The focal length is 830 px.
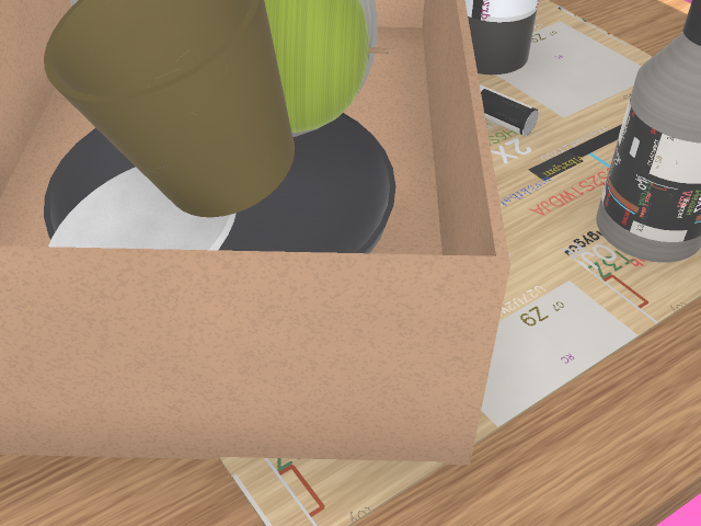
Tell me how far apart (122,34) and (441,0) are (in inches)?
8.16

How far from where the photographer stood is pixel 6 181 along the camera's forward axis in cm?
48.3

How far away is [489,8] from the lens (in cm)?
54.5

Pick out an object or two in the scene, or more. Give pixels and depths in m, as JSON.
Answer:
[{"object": "cup", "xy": [192, 117], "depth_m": 0.294}]

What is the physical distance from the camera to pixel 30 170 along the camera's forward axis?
1.621 ft

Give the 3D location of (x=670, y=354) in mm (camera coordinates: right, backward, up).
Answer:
(155, -401, -44)

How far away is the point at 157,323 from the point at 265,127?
0.09 meters

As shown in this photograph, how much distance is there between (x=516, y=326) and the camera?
411mm

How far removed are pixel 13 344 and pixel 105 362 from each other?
3.3cm

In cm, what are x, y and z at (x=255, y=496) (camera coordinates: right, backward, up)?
(-3.9, -34.2, -9.7)

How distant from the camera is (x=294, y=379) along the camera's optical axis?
1.040ft

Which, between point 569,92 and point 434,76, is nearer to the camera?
point 434,76

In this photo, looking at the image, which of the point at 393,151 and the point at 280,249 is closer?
the point at 280,249

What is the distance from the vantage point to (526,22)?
1.833 feet

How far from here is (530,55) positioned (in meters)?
0.60

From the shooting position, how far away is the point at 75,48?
32.6 centimetres

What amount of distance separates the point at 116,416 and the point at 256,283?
101 mm
